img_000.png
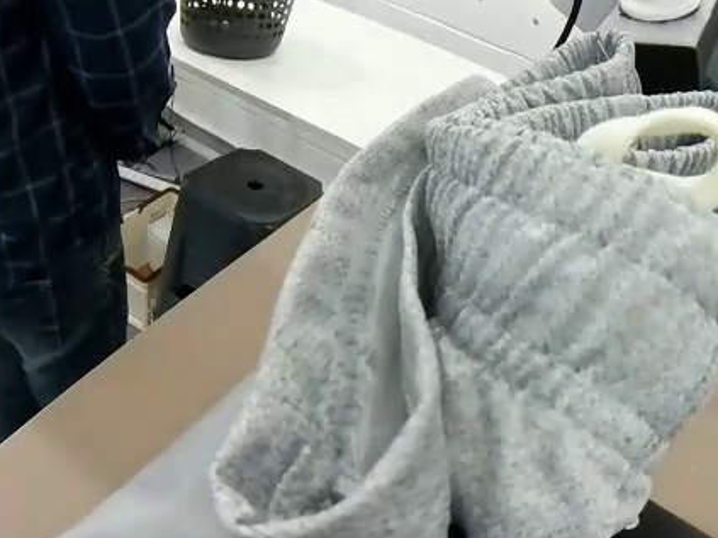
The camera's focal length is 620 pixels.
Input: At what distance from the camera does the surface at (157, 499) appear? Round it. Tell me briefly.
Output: Approximately 0.39 m.
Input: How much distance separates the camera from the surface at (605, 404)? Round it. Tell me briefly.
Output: Looks like 0.08 m.
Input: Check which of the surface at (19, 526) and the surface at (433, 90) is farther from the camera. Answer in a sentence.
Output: The surface at (433, 90) lies farther out.
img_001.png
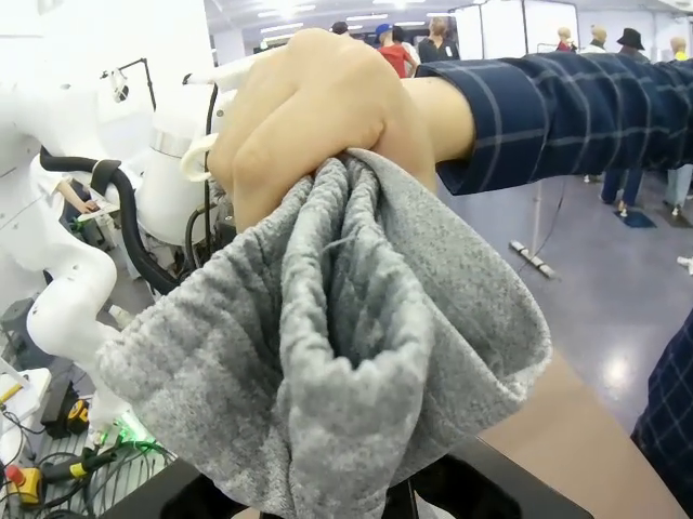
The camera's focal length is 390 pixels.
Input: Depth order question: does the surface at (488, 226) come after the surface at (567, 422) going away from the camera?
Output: yep
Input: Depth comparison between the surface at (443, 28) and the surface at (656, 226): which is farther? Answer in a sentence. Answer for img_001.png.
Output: The more distant is the surface at (443, 28).
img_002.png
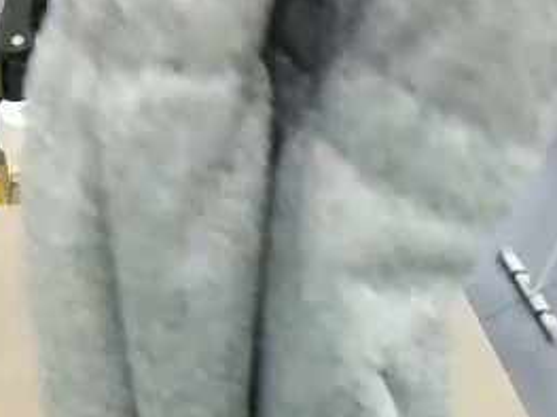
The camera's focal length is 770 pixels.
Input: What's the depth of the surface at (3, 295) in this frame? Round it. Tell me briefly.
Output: Roughly 0.71 m.
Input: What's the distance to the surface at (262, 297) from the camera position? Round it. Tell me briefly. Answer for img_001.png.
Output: Looks like 0.09 m.
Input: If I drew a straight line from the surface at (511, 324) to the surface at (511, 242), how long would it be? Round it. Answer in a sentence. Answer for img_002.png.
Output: They're about 0.53 m apart.
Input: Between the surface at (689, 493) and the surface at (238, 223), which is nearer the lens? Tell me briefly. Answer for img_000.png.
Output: The surface at (689, 493), I think.
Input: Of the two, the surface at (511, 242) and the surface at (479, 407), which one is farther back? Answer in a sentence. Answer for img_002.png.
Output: It would be the surface at (511, 242).
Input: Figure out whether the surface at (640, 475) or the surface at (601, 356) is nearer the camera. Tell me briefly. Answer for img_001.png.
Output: Should be the surface at (640, 475).
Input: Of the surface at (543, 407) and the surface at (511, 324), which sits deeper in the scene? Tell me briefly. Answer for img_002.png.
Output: The surface at (511, 324).
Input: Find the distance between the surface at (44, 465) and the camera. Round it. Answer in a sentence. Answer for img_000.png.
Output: The camera is 0.39 m from the surface at (44, 465).
